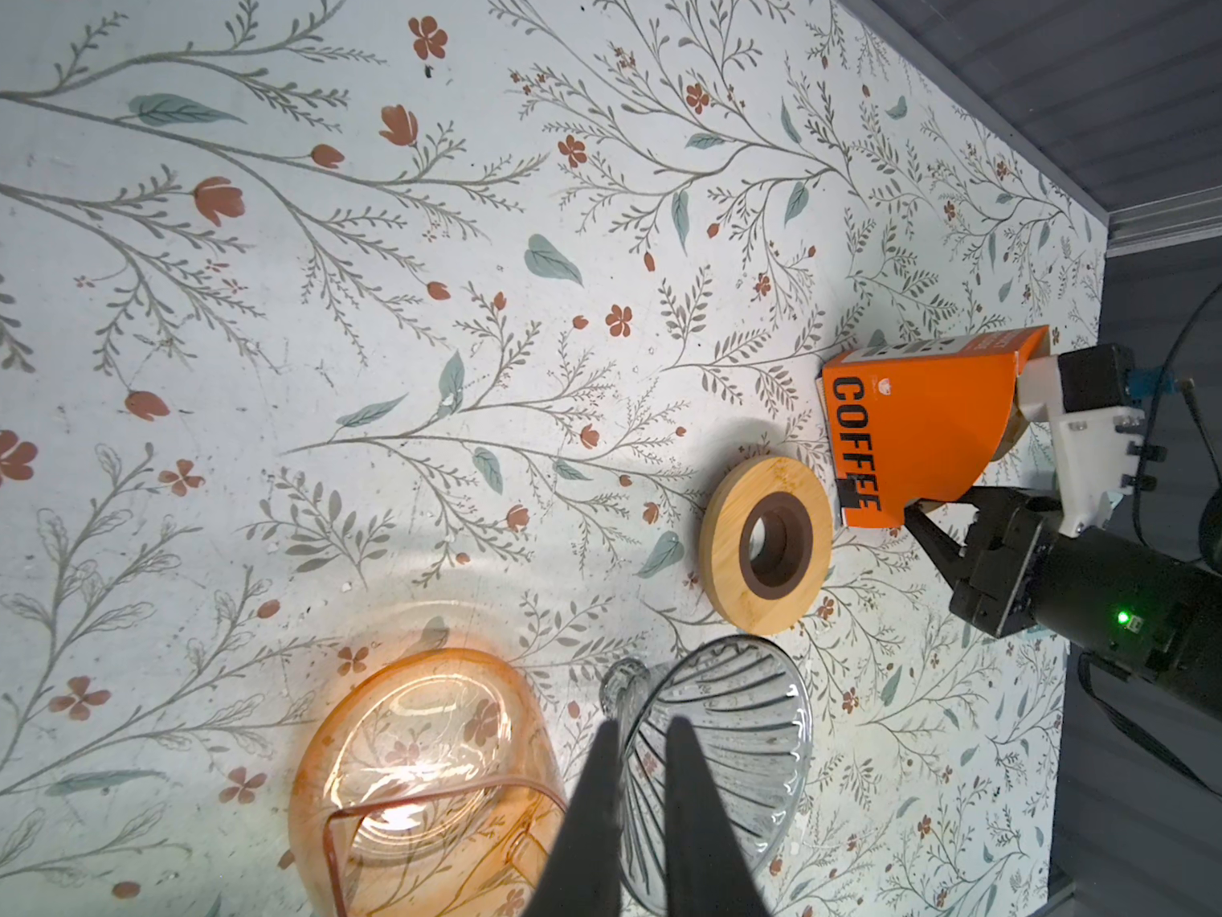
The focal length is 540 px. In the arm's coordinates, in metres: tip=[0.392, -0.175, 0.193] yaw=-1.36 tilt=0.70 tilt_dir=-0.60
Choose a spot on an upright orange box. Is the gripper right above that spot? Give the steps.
Upright orange box: at (913, 426)
Where the gripper would land: (430, 562)
Offset right in the image ≈ 0.264 m
Offset up in the image ≈ 0.058 m
Image right, in the arm's axes = (cos(yaw), sin(yaw)) = (cos(-1.36), sin(-1.36)) = (0.209, -0.978)
Image up, in the arm's axes = (-sin(yaw), cos(yaw)) = (0.978, 0.209)
Move = offset right × image right + offset up × image up = 0.264 × (0.209, -0.978) + 0.058 × (0.978, 0.209) = (0.112, -0.246) m
Target = tip + move = (0.392, -0.175) + (0.112, -0.246) = (0.504, -0.421) m
Length of the move = √(0.112² + (-0.246)²) = 0.270 m
Lined up (within 0.02 m)? 0.270 ≥ 0.02, so no
